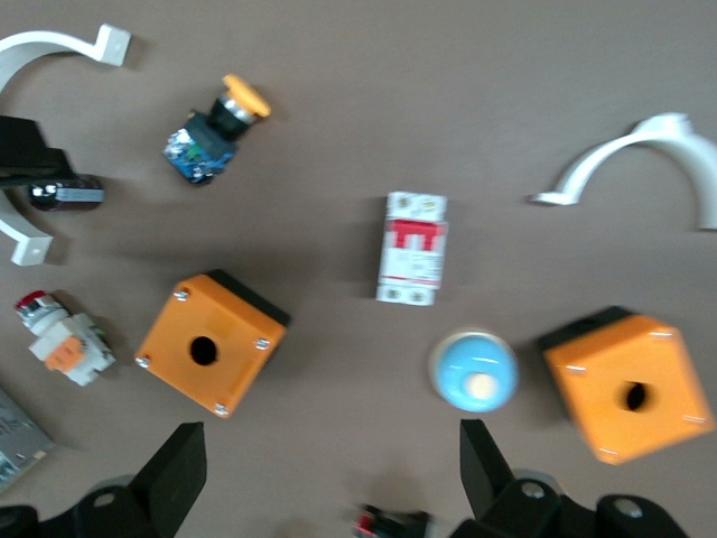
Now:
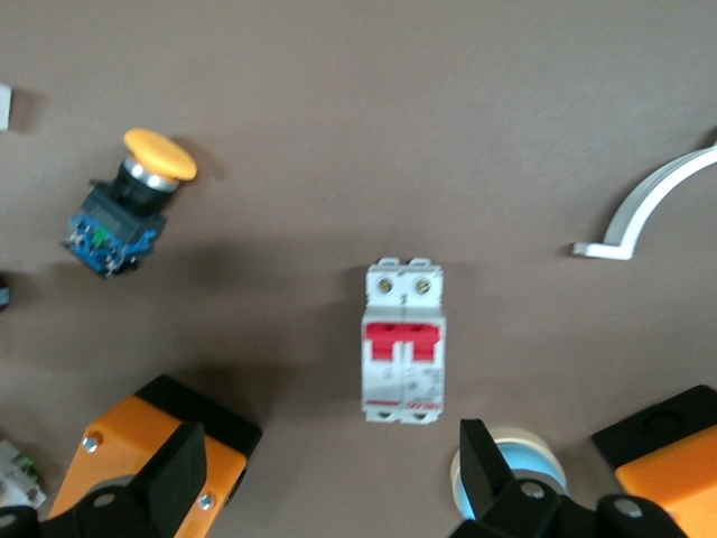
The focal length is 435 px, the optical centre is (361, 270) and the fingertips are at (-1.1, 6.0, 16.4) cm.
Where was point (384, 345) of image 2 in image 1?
[401, 236]
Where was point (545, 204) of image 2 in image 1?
[516, 164]
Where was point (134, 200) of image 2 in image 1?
[224, 126]
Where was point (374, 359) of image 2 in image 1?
[392, 246]
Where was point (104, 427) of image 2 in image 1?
[190, 285]
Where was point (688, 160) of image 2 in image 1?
[617, 140]
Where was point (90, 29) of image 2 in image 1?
out of view
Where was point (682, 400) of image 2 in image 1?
[598, 314]
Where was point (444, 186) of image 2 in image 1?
[446, 144]
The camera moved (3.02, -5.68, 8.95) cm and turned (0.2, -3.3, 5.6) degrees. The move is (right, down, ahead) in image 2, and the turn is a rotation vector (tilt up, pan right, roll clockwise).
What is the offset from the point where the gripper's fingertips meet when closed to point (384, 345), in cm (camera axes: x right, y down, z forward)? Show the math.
In image 1: (401, 236)
Lens distortion: small
Corrected for the turn = (401, 236) rotated by (-0.2, 3.3, -5.6) degrees = (423, 232)
Shift in y = 232 − 345 = -113 px
Pixels from centre = 232 − 270 = -38 px
Depth = (focal length × move down − pixels from centre × move ahead) / shift = (435 × (-5.68) − (-38) × 8.95) / (-113) = (-2470.8 − (-340.1)) / (-113) = -2130.7 / (-113) = 18.9 cm
Right of the camera = (x − centre x) × depth / focal length = (384 − 361) × 18.9 / 435 = 1.0 cm
Down from the camera = (y − centre y) × depth / focal length = (345 − 270) × 18.9 / 435 = 3.3 cm
Offset = (right, down, depth) − fingertips = (1.0, 3.3, 18.9) − (-1.1, 6.0, 16.4) = (2.1, -2.7, 2.5) cm
Between the fingers? no
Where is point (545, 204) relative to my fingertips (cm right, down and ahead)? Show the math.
In image 1: (516, 164)
Lens distortion: small
Corrected for the turn = (516, 164) rotated by (-0.2, 3.3, -5.6) degrees = (533, 147)
Shift in y = 147 − 204 = -57 px
Pixels from centre = 147 − 270 = -123 px
Depth = (focal length × move down − pixels from centre × move ahead) / shift = (435 × (-5.68) − (-123) × 8.95) / (-57) = (-2470.8 − (-1100.85)) / (-57) = -1369.95 / (-57) = 24.0 cm
Right of the camera = (x − centre x) × depth / focal length = (545 − 361) × 24.0 / 435 = 10.2 cm
Down from the camera = (y − centre y) × depth / focal length = (204 − 270) × 24.0 / 435 = -3.6 cm
Offset = (right, down, depth) − fingertips = (10.2, -3.6, 24.0) − (-1.1, 6.0, 16.4) = (11.3, -9.6, 7.6) cm
Between the fingers? no
